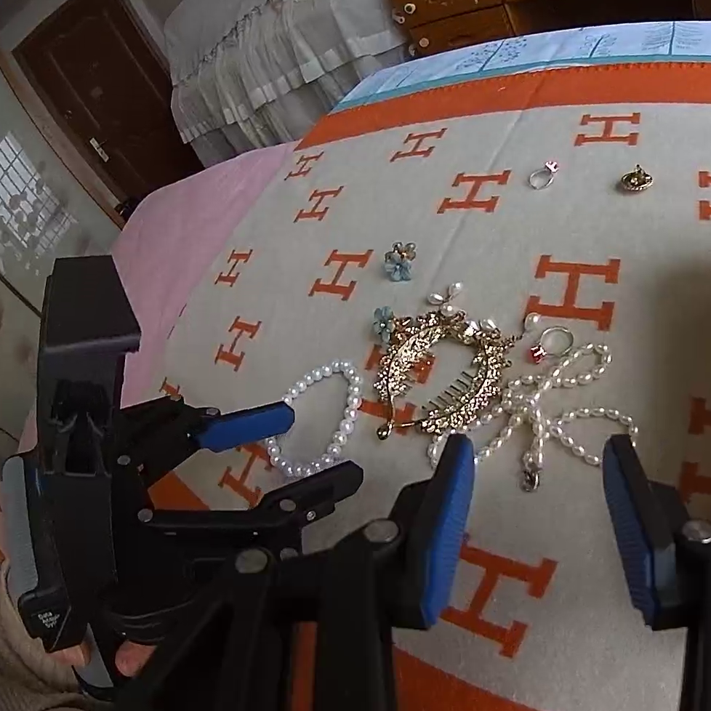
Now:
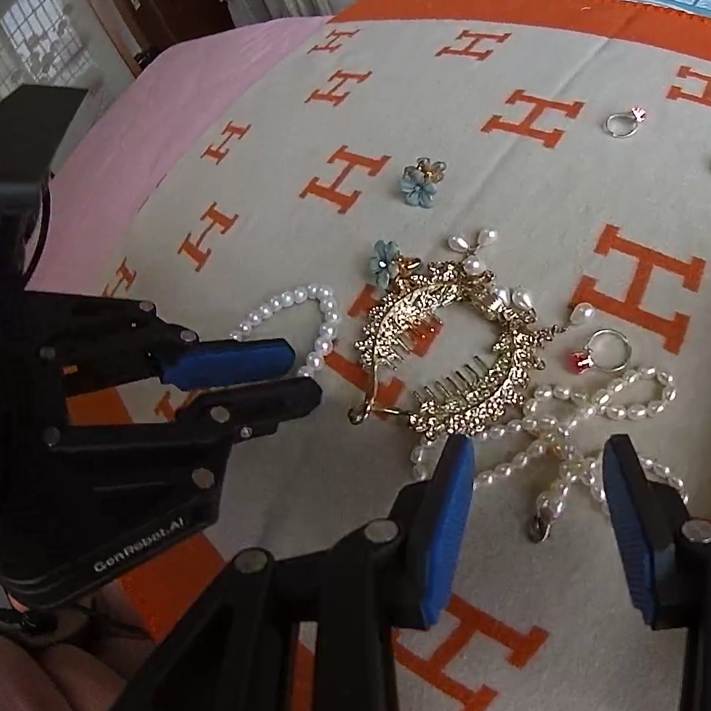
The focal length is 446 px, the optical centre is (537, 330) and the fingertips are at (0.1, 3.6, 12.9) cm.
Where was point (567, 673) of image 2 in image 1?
[579, 592]
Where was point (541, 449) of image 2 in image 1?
[518, 419]
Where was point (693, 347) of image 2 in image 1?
[620, 322]
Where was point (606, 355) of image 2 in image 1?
[555, 345]
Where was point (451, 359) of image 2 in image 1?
[445, 379]
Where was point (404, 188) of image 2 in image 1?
[388, 269]
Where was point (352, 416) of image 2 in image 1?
[379, 433]
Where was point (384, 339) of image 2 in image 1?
[394, 378]
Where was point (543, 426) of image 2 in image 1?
[516, 402]
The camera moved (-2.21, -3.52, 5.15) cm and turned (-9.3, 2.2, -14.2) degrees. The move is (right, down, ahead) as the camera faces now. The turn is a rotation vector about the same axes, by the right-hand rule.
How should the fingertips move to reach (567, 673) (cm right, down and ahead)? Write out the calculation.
Same point in image 1: (579, 592)
Lens distortion: too large to triangulate
Estimated depth ≈ 11.2 cm
Right of the camera ≈ 1.0 cm
Down from the camera ≈ 11.0 cm
Offset = (right, down, depth) − fingertips = (1.0, 11.0, 11.2) − (0.1, 3.6, 12.9) = (0.9, 7.4, -1.7) cm
Between the fingers? no
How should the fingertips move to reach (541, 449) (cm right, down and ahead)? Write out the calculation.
Same point in image 1: (518, 419)
Lens distortion: small
Without the rotation = (518, 419) rotated by (9.3, -2.2, 14.2) degrees = (489, 337)
Parallax in y = 337 − 449 = -112 px
Pixels from centre = 337 − 330 = 7 px
Depth = (focal length × move down − pixels from centre × move ahead) ÷ parallax = (446 × (-3.52) − 7 × 5.15) ÷ (-112) = (-1569.92 − 36.05) ÷ (-112) = -1605.97 ÷ (-112) = 14.3 cm
Right of the camera = (x − centre x) × depth ÷ focal length = (541 − 537) × 14.3 ÷ 446 = 0.1 cm
Down from the camera = (y − centre y) × depth ÷ focal length = (449 − 330) × 14.3 ÷ 446 = 3.8 cm
Offset = (right, down, depth) − fingertips = (0.1, 3.8, 14.3) − (0.1, 3.6, 12.9) = (0.0, 0.2, 1.4) cm
Between the fingers? maybe
